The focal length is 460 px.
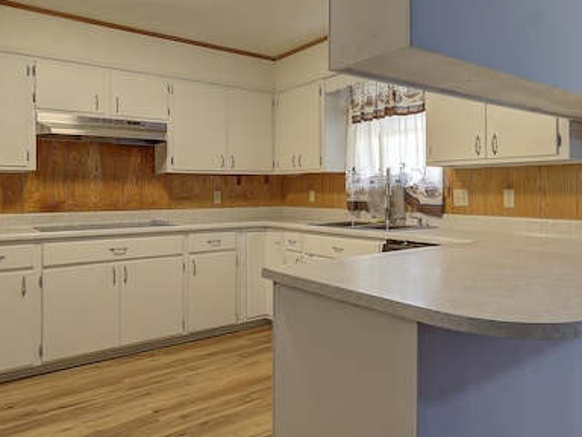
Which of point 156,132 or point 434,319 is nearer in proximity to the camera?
point 434,319

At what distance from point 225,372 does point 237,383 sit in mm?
198

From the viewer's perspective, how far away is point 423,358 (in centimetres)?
112

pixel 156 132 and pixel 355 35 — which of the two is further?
pixel 156 132

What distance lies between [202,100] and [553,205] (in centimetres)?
284

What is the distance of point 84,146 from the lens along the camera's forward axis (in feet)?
12.4

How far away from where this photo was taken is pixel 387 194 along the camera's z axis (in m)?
3.50

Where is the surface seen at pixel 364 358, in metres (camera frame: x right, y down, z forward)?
(0.20, 0.37, 1.25)

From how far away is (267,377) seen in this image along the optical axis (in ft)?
9.88

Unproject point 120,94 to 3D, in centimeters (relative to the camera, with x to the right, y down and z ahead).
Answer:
(-131, -96, 359)

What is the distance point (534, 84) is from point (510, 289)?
2.28ft

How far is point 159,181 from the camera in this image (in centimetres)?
413

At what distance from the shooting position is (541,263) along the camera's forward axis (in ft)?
5.41

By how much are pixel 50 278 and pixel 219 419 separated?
1503 mm

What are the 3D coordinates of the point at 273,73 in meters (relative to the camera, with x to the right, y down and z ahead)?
(-0.16, -1.41, 4.42)

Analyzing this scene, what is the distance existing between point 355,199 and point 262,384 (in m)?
1.72

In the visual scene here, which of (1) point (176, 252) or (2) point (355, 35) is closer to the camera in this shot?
(2) point (355, 35)

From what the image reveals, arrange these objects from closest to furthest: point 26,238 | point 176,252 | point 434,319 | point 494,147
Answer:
1. point 434,319
2. point 494,147
3. point 26,238
4. point 176,252

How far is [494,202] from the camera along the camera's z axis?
2.93m

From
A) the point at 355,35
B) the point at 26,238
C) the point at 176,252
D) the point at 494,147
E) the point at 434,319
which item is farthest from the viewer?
the point at 176,252

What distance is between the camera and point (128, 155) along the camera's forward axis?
13.0ft

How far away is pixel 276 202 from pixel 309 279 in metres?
3.50

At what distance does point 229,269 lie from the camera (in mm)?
3906
